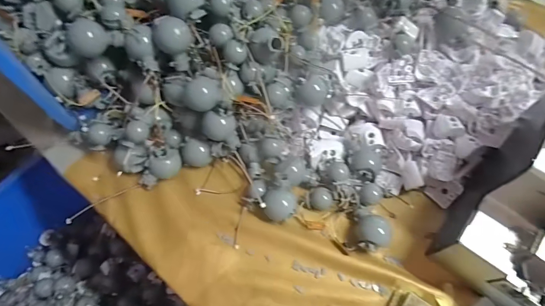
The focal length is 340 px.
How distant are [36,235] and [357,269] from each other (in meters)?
0.65

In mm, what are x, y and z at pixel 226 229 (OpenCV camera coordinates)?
(-51, 86, 377)

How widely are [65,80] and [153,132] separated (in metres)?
0.11

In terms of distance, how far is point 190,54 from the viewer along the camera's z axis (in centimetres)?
37.4

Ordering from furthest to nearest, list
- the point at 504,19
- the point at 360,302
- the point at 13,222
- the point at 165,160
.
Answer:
the point at 13,222 > the point at 504,19 > the point at 165,160 > the point at 360,302

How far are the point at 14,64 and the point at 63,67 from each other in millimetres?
45

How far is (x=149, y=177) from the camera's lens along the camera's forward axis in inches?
15.65

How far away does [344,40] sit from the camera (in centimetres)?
42.0

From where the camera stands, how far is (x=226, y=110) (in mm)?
371

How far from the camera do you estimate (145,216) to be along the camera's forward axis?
0.39 meters

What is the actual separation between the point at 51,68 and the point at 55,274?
474mm

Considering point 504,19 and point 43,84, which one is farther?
point 504,19

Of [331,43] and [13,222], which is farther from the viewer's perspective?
[13,222]

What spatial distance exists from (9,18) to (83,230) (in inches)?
19.85

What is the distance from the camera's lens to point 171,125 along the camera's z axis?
16.01 inches

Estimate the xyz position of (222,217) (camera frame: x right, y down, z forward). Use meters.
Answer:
(-0.057, 0.073, 0.383)

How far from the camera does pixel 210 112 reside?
37.1 cm

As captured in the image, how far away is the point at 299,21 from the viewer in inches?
16.12

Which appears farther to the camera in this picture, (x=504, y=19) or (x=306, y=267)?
(x=504, y=19)

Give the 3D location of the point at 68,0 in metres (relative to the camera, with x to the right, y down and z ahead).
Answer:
(-0.210, -0.157, 0.349)

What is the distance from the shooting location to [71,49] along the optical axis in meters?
0.35

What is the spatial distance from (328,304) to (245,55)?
27.6cm

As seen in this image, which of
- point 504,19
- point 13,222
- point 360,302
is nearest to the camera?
point 360,302
